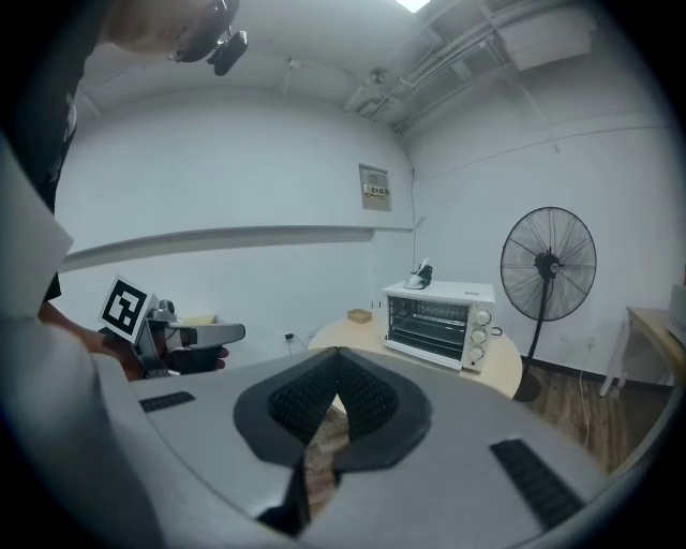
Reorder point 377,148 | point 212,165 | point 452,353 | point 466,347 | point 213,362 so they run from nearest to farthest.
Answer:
point 213,362 → point 466,347 → point 452,353 → point 212,165 → point 377,148

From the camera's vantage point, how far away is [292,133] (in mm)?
1298

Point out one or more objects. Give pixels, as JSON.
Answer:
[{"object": "oven", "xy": [442, 318]}]

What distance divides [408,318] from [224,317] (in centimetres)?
151.4

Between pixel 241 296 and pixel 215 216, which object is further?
pixel 241 296

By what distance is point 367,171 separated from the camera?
1.753 meters

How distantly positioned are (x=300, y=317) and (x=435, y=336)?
1.329m

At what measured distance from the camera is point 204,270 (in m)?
1.181

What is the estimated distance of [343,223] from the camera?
5.298 ft

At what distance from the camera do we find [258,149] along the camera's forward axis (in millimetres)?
1181

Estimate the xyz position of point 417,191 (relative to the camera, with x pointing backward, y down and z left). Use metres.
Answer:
(-1.995, -1.112, -1.067)

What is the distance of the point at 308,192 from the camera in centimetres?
143.2

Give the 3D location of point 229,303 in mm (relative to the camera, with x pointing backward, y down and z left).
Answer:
(-1295, 298, 1009)

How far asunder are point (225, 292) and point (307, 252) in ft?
2.826

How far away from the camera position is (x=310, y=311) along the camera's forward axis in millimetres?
1650

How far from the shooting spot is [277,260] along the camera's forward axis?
1.480 meters

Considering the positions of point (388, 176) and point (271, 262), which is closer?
point (271, 262)

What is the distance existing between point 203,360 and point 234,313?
1.413 m
